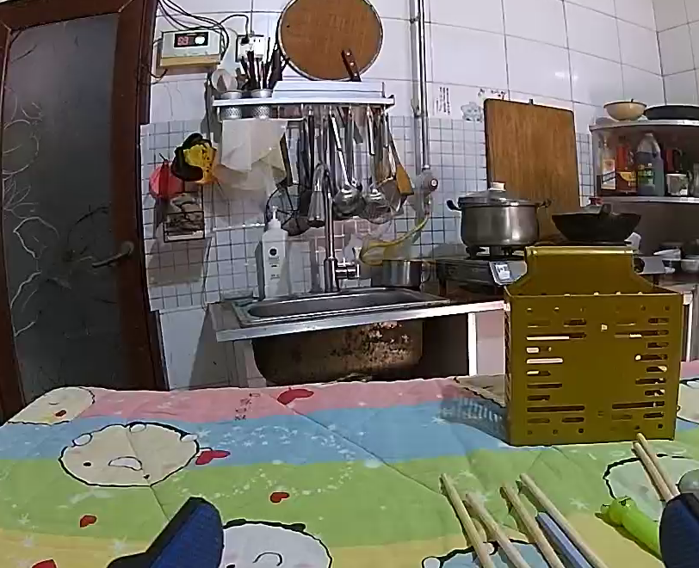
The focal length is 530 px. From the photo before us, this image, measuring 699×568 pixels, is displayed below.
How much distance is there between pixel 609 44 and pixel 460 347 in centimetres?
173.2

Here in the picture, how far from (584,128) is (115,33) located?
1.865 meters

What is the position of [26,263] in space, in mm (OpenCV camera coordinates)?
(-1072, -101, 1525)

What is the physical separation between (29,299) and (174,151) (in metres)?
0.673

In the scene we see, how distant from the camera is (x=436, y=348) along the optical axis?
4.636ft

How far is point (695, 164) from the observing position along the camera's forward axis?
5.857 ft

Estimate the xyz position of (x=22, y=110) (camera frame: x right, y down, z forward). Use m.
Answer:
(-1.110, -0.605, 1.474)

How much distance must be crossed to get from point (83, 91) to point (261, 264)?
2.829ft

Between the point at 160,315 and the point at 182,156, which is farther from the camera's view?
the point at 160,315

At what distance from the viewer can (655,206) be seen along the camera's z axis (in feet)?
6.901

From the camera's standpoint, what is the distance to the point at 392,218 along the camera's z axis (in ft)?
5.875

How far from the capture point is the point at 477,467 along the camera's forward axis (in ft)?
1.238

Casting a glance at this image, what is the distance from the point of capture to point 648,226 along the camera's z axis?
2108 mm

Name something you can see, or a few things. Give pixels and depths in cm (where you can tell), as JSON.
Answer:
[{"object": "brown door", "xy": [64, 193], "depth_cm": 154.7}, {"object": "sink", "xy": [335, 305]}, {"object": "green handle", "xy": [628, 521], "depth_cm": 26.1}, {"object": "yellow slotted utensil holder", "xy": [594, 356], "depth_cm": 39.8}]

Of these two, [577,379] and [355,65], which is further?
[355,65]

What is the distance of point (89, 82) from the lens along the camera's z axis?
1.532 metres

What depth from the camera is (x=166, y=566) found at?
0.082 metres

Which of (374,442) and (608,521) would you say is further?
(374,442)
